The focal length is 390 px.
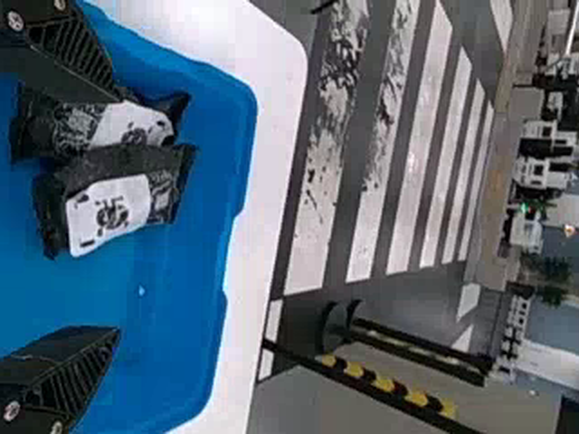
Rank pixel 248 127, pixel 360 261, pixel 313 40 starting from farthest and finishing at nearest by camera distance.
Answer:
pixel 360 261 → pixel 313 40 → pixel 248 127

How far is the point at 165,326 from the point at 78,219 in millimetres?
163

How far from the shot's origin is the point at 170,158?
323 mm

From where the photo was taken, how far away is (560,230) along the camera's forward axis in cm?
978.9

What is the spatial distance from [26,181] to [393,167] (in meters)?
2.912

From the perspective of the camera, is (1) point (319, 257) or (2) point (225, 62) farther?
(1) point (319, 257)

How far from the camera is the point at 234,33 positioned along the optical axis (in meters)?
0.428

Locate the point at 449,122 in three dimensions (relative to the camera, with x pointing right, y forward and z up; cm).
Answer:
(160.6, 404.1, 96.0)

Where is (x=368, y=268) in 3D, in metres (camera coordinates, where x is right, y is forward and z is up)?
(0.577, 2.952, -0.383)

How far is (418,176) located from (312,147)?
6.071 feet

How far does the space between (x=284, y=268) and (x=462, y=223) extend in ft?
13.557

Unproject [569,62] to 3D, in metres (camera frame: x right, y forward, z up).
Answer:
(4.909, 7.158, 2.733)

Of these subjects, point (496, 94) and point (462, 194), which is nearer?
point (462, 194)

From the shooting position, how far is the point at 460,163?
4754 mm

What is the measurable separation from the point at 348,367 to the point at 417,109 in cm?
205.8

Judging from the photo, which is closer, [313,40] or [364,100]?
[313,40]

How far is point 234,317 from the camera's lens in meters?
0.510

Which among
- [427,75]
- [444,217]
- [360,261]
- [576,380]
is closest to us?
[360,261]

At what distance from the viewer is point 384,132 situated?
275.9cm

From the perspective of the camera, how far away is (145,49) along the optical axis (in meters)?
0.276

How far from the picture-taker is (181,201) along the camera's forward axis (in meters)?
0.384

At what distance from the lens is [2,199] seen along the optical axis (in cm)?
27.0

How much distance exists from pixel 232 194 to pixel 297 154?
62.26 inches
